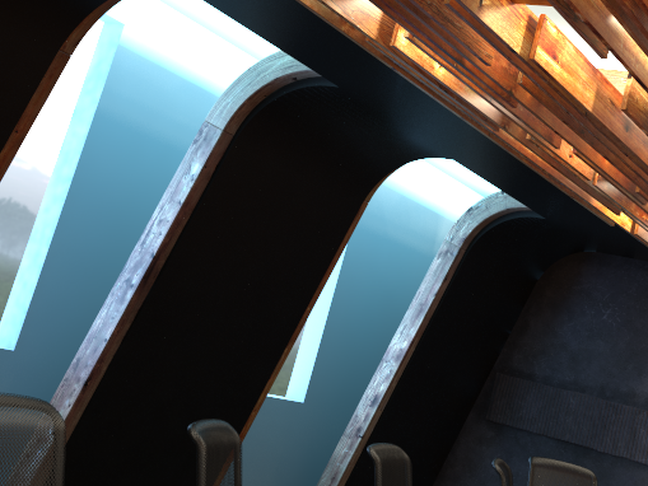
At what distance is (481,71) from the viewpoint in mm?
4927

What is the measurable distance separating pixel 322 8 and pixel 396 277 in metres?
6.46

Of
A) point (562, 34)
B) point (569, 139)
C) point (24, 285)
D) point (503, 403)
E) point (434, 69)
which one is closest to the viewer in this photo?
point (562, 34)

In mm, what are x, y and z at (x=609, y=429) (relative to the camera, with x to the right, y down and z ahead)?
(2576, 1681, 10153)

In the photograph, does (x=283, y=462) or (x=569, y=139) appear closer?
(x=569, y=139)

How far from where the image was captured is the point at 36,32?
18.2 feet

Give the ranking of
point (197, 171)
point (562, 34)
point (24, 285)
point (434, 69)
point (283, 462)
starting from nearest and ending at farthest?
point (562, 34) → point (434, 69) → point (197, 171) → point (24, 285) → point (283, 462)

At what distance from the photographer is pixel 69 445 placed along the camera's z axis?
23.2ft

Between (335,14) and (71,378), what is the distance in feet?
10.5

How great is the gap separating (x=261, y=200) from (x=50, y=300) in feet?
5.02

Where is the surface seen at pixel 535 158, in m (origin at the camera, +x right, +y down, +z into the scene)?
(1.26, -0.50, 6.61)

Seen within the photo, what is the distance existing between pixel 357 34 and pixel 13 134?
1.89 m

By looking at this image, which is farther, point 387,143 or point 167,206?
point 387,143

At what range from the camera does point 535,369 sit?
1068cm

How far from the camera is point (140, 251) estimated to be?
6.96m

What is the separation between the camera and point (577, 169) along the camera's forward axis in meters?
6.46

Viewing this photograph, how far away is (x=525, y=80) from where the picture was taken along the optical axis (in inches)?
195

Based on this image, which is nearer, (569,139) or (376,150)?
(569,139)

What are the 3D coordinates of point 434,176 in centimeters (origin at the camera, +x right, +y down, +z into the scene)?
(112, -68, 1133)

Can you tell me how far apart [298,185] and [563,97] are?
2851mm

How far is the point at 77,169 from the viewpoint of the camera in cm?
755

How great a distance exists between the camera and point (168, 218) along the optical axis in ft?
22.7

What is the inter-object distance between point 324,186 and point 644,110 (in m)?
3.07
